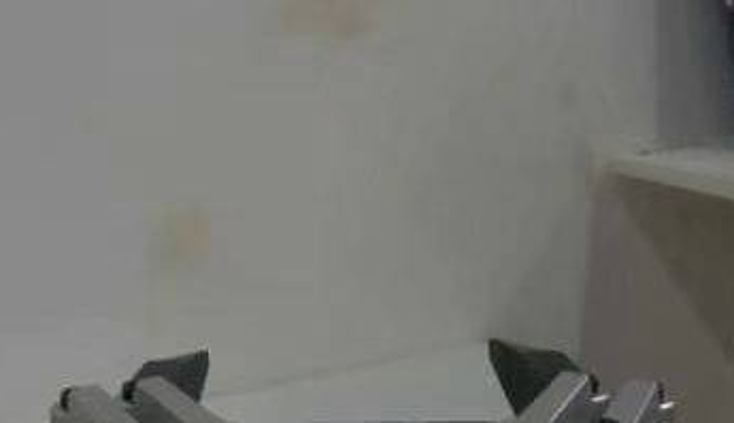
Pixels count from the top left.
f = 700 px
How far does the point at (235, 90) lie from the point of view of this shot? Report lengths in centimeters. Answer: roughly 57.1 centimeters
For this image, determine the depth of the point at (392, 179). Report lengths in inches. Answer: roughly 24.7 inches
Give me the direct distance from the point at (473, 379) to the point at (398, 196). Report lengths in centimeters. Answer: roughly 17.0 centimeters
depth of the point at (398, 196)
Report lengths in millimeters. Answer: roughly 632 millimeters
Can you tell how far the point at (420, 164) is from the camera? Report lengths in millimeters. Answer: roughly 633 millimeters
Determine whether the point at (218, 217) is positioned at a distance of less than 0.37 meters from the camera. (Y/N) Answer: N
